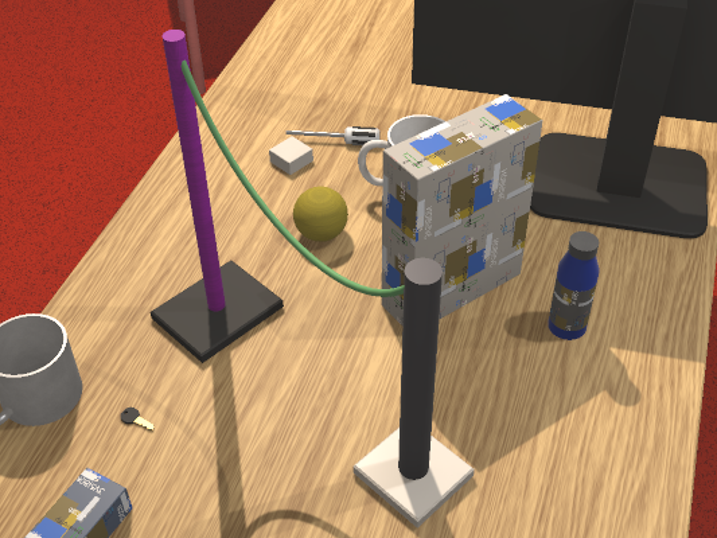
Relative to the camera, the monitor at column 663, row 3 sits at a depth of 107 centimetres.
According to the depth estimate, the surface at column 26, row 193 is 241 centimetres from the camera.
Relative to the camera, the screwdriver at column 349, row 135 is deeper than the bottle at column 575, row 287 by 29 centimetres.
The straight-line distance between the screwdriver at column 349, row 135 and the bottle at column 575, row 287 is 43 centimetres.
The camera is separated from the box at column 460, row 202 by 102 centimetres.
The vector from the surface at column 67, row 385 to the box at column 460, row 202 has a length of 44 centimetres.
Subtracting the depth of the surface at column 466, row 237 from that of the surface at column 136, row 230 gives 18 centimetres.
